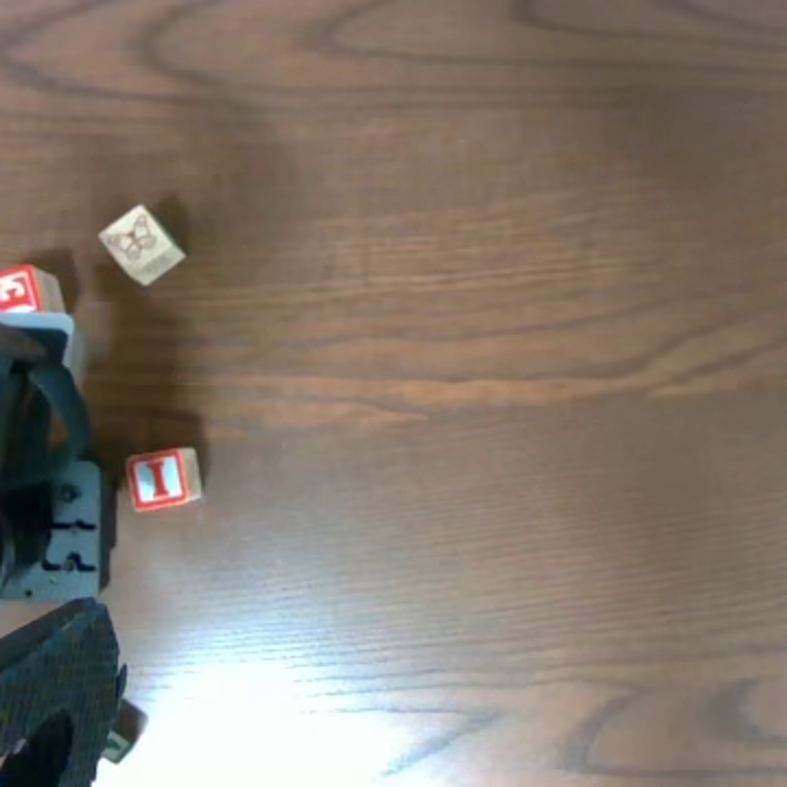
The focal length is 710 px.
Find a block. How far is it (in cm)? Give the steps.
Pixel: (143, 250)
Edge pixels: (118, 218), (162, 272)
Size in pixels = √((162 - 118)² + (272 - 218)²) = 70 px
Physical size ≈ 3.7 cm
Distance = focal length × physical size / size in pixels = 710 × 3.7 / 70 = 37.5 cm
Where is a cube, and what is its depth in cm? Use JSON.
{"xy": [16, 287], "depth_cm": 39.3}
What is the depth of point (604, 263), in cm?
44.9
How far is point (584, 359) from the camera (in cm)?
44.4
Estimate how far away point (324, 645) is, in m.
0.422
